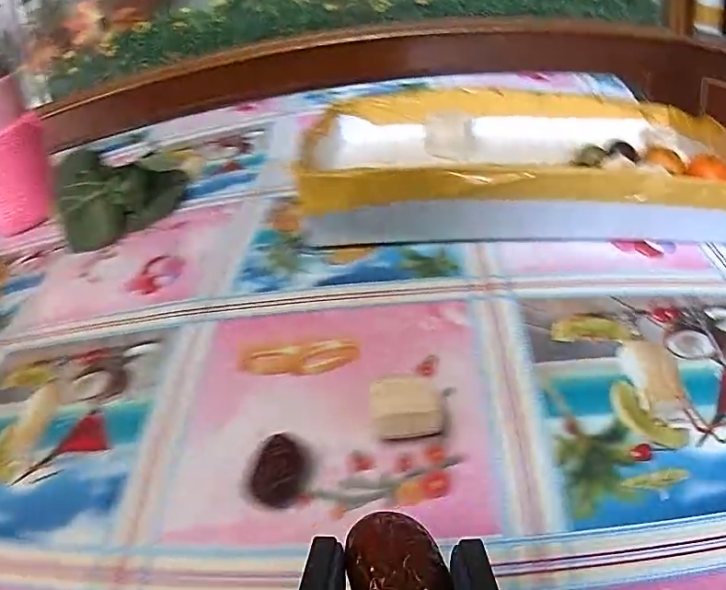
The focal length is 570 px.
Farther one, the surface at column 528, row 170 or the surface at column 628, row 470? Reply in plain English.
For the surface at column 528, row 170 versus the surface at column 628, row 470, the deeper object is the surface at column 528, row 170.

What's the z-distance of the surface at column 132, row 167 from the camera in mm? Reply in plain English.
Measured from the camera, the surface at column 132, row 167 is 408 mm away.

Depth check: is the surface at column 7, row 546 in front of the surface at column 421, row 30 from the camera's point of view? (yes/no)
Yes

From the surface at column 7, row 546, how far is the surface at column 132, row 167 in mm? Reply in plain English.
A straight line from the surface at column 7, row 546 to the surface at column 132, row 167 would be 303 mm long.

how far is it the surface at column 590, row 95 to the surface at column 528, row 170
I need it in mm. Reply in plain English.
The straight-line distance between the surface at column 590, row 95 and the surface at column 528, row 170 is 215 mm.

